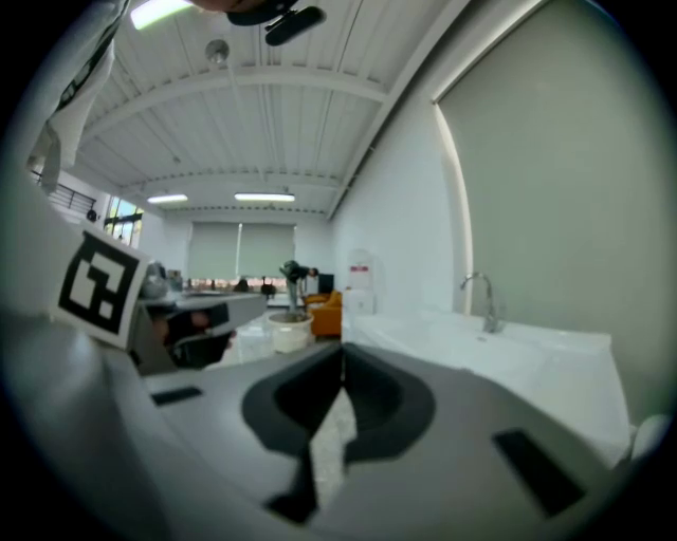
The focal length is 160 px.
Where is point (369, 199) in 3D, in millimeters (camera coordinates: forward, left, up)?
(1996, -356, 865)

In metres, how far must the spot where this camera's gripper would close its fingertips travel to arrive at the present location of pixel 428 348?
0.639

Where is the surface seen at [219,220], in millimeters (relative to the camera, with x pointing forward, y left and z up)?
(3903, 3627, 1303)

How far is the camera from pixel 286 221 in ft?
14.170

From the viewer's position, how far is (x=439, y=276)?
89.0 cm

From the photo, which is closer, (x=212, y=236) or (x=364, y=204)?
(x=364, y=204)

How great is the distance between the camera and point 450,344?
0.564 metres

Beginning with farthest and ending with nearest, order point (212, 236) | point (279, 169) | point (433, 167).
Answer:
point (212, 236) > point (279, 169) > point (433, 167)

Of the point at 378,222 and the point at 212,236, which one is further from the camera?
the point at 212,236

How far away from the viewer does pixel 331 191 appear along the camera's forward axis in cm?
338.3

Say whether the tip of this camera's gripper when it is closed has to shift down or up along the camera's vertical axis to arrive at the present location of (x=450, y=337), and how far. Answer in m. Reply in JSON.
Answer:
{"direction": "down", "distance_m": 0.284}

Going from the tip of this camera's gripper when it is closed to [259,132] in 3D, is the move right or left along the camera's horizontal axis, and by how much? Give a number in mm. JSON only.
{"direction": "left", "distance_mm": 1109}

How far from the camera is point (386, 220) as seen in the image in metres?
1.560

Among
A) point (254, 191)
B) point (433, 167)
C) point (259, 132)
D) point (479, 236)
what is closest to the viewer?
point (479, 236)

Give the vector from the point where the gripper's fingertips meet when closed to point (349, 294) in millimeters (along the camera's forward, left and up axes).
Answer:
(1553, -80, -263)

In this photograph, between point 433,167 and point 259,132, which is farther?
point 259,132

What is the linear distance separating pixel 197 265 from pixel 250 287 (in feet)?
6.028

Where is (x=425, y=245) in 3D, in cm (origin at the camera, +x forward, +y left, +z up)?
(102.2, -57.4, 13.0)

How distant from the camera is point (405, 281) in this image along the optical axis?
122.5 centimetres

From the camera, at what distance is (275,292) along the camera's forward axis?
4.212 m

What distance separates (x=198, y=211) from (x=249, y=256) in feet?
7.502

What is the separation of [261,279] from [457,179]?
460.9cm

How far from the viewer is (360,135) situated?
178.9cm

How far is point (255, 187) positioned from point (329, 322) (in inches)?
124.60

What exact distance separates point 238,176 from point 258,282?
278.1cm

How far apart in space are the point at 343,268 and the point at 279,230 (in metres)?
2.380

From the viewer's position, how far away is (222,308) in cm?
11.7
